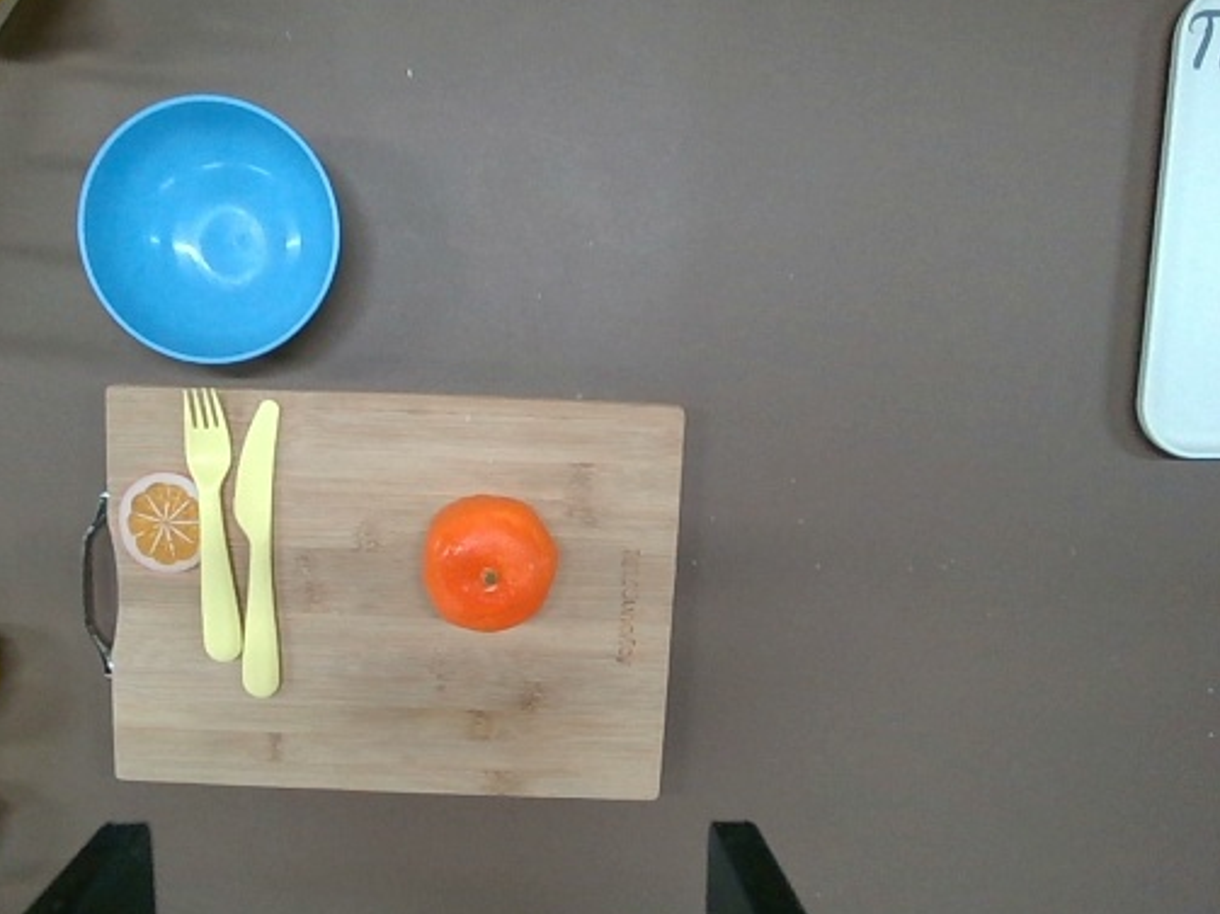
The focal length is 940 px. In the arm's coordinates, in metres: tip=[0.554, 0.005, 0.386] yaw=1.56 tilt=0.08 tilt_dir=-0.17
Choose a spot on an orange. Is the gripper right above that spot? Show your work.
Orange: at (493, 556)
Spot straight below the gripper: (484, 482)
Error right in the image ≈ 0.005 m
Error up in the image ≈ -0.029 m
Image right, in the arm's axes = (cos(yaw), sin(yaw)) = (cos(1.56), sin(1.56)) = (0.011, 1.000)
Image up, in the arm's axes = (-sin(yaw), cos(yaw)) = (-1.000, 0.011)
Move = error right · image right + error up · image up = 0.005 · (0.011, 1.000) + (-0.029) · (-1.000, 0.011) = (0.029, 0.005) m
Target = tip + move = (0.554, 0.005) + (0.029, 0.005) = (0.583, 0.010) m
Distance to move = √(0.029² + 0.005²) = 0.029 m
Lined up (within 0.02 m)? 0.029 ≥ 0.02, so no
